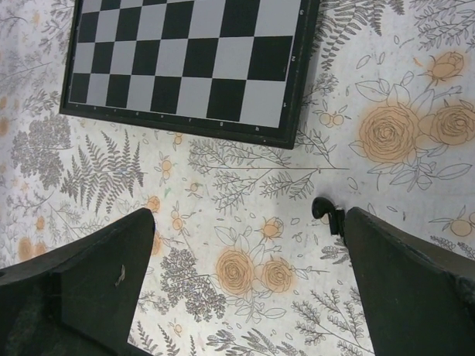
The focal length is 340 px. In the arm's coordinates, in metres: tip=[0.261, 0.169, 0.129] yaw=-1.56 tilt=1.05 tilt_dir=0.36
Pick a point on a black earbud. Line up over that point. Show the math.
Black earbud: pixel (323, 207)
Going straight down, the gripper lands at: (331, 207)
Offset right in the picture ≈ -0.006 m
Offset up in the picture ≈ 0.000 m
Picture right, in the arm's axes = (cos(yaw), sin(yaw)) = (cos(-1.56), sin(-1.56)) = (0.011, -1.000)
Picture up, in the arm's axes = (-sin(yaw), cos(yaw)) = (1.000, 0.011)
Move = offset right × picture right + offset up × picture up = -0.006 × (0.011, -1.000) + 0.000 × (1.000, 0.011) = (0.000, 0.006) m
Target = tip + move = (0.261, 0.169) + (0.000, 0.006) = (0.261, 0.175) m
Distance to move = √(0.000² + 0.006²) = 0.006 m
Lined up already (within 0.02 m)? 0.006 < 0.02, so yes
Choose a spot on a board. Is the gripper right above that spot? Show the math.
Board: pixel (186, 62)
Going straight down, the gripper lands at: (331, 207)
Offset right in the picture ≈ -0.127 m
Offset up in the picture ≈ 0.132 m
Picture right, in the arm's axes = (cos(yaw), sin(yaw)) = (cos(-1.56), sin(-1.56)) = (0.011, -1.000)
Picture up, in the arm's axes = (-sin(yaw), cos(yaw)) = (1.000, 0.011)
Move = offset right × picture right + offset up × picture up = -0.127 × (0.011, -1.000) + 0.132 × (1.000, 0.011) = (0.131, 0.128) m
Target = tip + move = (0.261, 0.169) + (0.131, 0.128) = (0.392, 0.297) m
Distance to move = √(0.131² + 0.128²) = 0.183 m
Lined up (within 0.02 m)? 0.183 ≥ 0.02, so no
